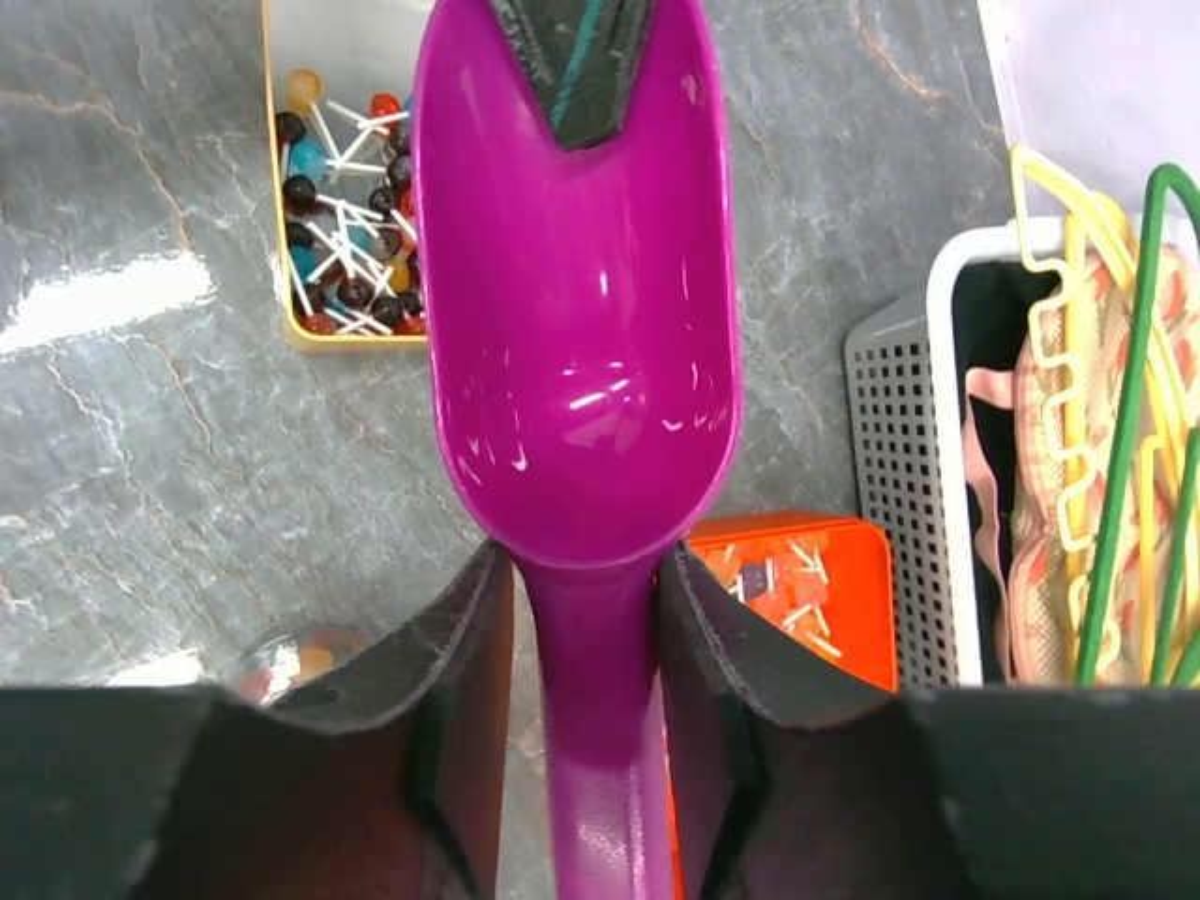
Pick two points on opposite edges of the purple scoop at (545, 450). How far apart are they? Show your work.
Real size: about 5.6 cm
Edges: (443, 456), (735, 439)
Apparent size = sqrt((735 - 443)^2 + (456 - 439)^2) = 292 px
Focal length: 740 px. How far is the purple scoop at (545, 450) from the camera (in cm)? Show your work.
Depth = focal length * real size / apparent size = 740 * 5.6 / 292 = 14.2 cm
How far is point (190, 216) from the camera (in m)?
0.304
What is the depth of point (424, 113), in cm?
13.6
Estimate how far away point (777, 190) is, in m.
0.431
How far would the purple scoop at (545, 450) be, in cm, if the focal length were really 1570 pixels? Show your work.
Depth = focal length * real size / apparent size = 1570 * 5.6 / 292 = 30.1 cm
